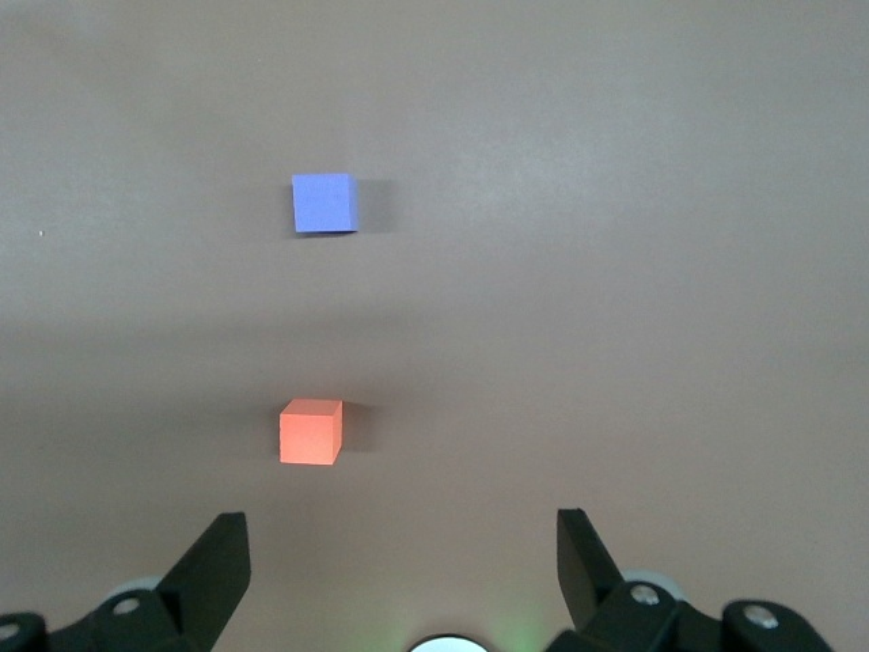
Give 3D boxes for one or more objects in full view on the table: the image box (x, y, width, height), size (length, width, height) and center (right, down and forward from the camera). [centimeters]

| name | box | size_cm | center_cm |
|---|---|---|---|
| orange cube | [280, 398, 62, 67] | [6.9, 6.6, 6.8] | [-14.3, 12.0, 63.4] |

